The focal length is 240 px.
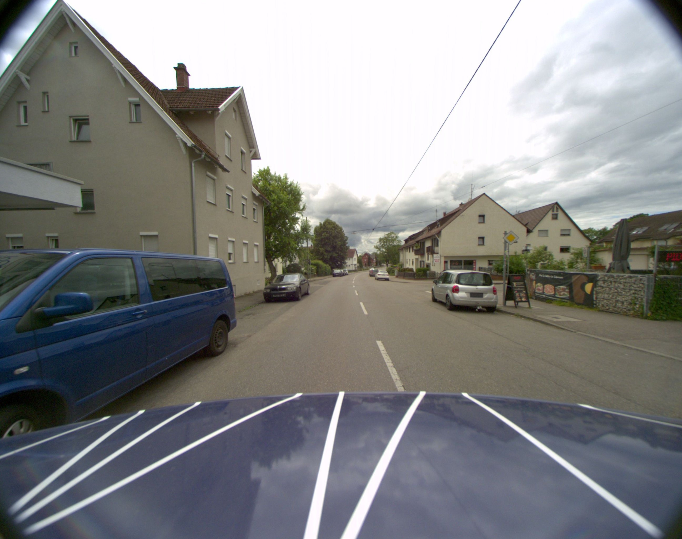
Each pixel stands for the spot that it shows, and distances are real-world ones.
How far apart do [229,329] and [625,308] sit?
11.2 meters

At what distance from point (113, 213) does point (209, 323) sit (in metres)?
9.90

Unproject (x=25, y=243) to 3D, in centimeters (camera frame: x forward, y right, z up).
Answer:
(1026, -1356, 122)

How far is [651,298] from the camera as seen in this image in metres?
6.65

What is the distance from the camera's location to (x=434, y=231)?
36.0m

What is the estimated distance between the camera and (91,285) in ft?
9.46

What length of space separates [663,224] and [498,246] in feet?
151

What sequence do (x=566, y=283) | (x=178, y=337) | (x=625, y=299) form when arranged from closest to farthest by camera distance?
1. (x=178, y=337)
2. (x=625, y=299)
3. (x=566, y=283)

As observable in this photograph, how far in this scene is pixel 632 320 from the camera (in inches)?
278

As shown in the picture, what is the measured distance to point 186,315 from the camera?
3.69 meters

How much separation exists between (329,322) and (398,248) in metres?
70.6

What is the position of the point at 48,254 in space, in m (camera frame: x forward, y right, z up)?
(10.27, -12.62, 0.74)

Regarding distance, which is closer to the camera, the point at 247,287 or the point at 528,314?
the point at 528,314

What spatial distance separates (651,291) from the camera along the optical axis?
6662 millimetres

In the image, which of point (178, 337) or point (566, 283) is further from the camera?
point (566, 283)

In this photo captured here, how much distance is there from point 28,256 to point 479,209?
1507 inches

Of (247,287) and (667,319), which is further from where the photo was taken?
(247,287)

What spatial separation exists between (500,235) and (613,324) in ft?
86.1

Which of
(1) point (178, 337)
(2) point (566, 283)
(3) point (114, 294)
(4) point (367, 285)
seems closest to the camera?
(3) point (114, 294)

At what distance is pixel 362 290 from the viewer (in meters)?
18.5

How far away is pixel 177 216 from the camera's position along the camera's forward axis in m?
10.1

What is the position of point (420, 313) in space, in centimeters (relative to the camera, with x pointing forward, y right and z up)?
(926, 303, -159)

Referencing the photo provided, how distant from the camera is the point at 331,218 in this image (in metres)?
69.3
